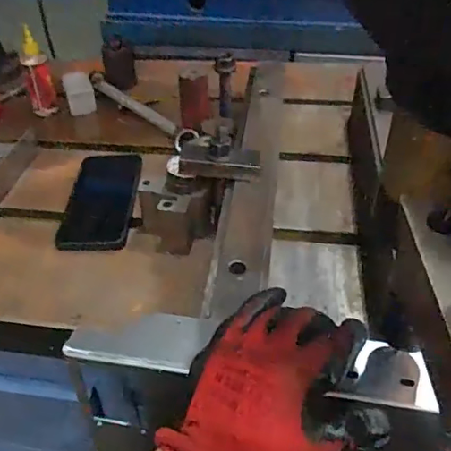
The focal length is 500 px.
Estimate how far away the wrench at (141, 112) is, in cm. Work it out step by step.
Opposite edges: (89, 77), (192, 140)
Real size across the view ≈ 18.3 cm
Size in pixels = √((192 - 89)² + (140 - 77)²) = 121 px
Depth = focal length · real size / size in pixels = 500 · 18.3 / 121 = 75.6 cm
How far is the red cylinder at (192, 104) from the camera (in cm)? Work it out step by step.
Opposite edges: (193, 70), (198, 131)
Real size across the view ≈ 8.3 cm
Size in pixels = √((198 - 193)² + (131 - 70)²) = 61 px
Depth = focal length · real size / size in pixels = 500 · 8.3 / 61 = 68.0 cm
